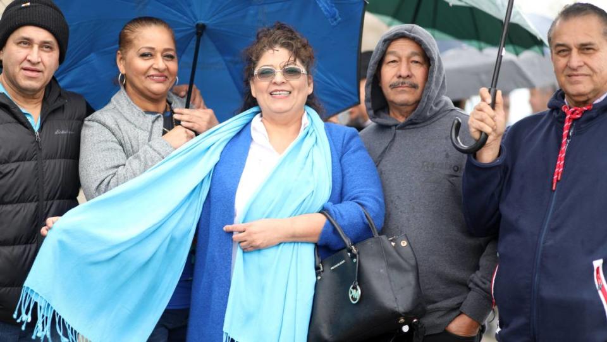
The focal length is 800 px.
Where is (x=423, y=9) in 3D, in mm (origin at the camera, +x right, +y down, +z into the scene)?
(817, -1096, 5410)

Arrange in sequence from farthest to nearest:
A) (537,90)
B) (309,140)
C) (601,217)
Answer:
(537,90) > (309,140) > (601,217)

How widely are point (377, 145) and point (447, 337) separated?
108 centimetres

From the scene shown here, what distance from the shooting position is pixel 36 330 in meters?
3.62

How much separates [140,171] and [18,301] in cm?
83

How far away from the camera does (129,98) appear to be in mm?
4129

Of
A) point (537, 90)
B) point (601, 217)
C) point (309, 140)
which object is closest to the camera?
point (601, 217)

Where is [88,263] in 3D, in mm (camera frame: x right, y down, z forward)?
(-971, 418, 3594)

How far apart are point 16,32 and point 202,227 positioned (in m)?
1.32

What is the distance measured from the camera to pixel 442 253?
4.00 metres

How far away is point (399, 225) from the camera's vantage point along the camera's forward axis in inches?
159

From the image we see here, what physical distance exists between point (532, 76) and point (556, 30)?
664cm

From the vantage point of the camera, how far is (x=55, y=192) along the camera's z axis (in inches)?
152

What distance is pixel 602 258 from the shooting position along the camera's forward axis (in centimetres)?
322

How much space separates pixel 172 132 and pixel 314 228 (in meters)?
0.92

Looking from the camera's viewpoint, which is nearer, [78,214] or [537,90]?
[78,214]

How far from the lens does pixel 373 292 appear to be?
344 centimetres

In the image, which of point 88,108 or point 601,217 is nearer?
point 601,217

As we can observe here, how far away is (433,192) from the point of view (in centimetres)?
405

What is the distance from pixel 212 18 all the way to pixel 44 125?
1.10 m

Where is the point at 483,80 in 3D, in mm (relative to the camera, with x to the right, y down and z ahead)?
(2316, -1160, 10266)

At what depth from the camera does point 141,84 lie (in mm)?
4094
